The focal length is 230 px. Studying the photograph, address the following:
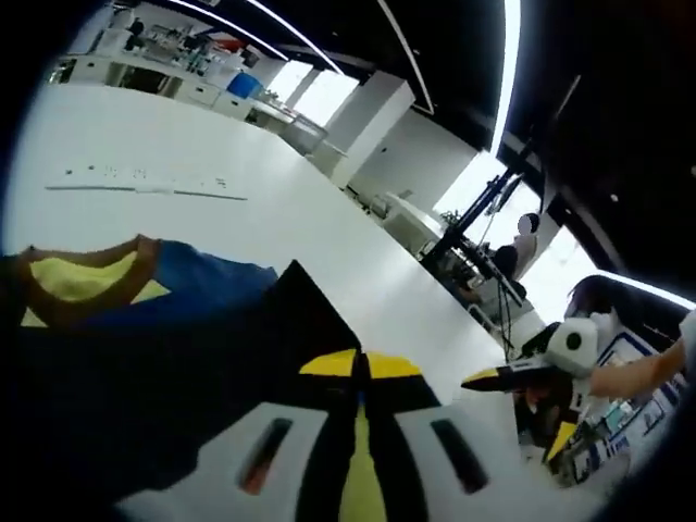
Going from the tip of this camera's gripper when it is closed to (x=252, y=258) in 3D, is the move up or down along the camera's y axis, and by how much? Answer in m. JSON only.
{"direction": "up", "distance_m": 0.047}

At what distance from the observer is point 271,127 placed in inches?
96.24

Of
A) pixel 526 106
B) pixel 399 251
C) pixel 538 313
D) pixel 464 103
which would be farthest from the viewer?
pixel 538 313

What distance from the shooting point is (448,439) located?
46 millimetres

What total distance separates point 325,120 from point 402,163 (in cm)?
222.6

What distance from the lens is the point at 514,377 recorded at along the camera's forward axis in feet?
0.659

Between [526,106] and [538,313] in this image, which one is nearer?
[526,106]

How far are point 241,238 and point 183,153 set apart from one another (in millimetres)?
214

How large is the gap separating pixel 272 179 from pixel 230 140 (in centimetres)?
18.8

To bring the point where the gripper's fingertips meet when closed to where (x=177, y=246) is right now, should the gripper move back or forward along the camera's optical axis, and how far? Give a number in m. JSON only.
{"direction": "forward", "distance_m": 0.022}

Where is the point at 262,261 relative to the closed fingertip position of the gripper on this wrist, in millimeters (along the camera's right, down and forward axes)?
(-94, -44, 95)

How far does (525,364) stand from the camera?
0.690 ft

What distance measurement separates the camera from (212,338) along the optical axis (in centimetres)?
11.8

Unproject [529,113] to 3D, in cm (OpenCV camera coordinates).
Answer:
(252.5, -208.1, 215.8)

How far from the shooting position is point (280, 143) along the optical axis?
2.558 feet

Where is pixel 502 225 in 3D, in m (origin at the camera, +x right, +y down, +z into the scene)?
(2.937, -0.592, 3.938)

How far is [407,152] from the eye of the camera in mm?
4651

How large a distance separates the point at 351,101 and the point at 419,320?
468.7 centimetres

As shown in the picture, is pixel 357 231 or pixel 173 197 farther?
pixel 357 231

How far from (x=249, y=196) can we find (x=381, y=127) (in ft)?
14.707

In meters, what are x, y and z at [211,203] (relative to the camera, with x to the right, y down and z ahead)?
(-0.175, -0.061, 0.230)

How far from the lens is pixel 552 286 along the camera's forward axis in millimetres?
3420

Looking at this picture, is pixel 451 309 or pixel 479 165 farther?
pixel 479 165

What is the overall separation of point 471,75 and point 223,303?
3859mm

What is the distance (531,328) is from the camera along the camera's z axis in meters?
3.452

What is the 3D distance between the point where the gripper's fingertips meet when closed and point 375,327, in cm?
13.8

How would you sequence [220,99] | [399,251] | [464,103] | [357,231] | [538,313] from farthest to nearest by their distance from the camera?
[538,313]
[464,103]
[220,99]
[399,251]
[357,231]
